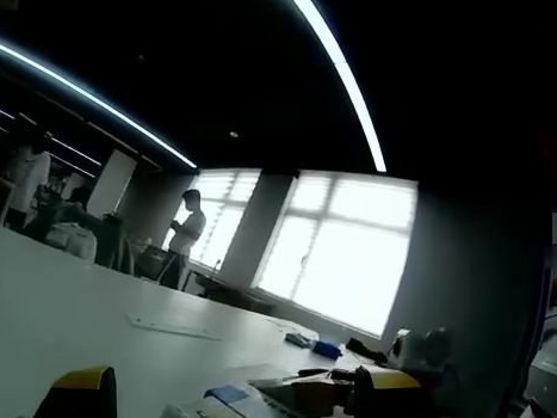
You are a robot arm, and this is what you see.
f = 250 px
The camera's distance to pixel (443, 299) comes out to 6.5 feet.
The 3D distance between pixel (217, 311) and pixel (443, 299) comes to 7.1 feet.
The z-distance from the camera to pixel (217, 311) is 3.6 feet.
The distance from the camera to pixel (136, 228) is 18.0 feet.
The camera is separated from pixel (413, 206) by 8.8 feet.
In the real scene, pixel (136, 228) and pixel (413, 206) are separated by 19.0 feet, point to point.
From the viewpoint of this photo, pixel (270, 361) is 2.0 feet away.
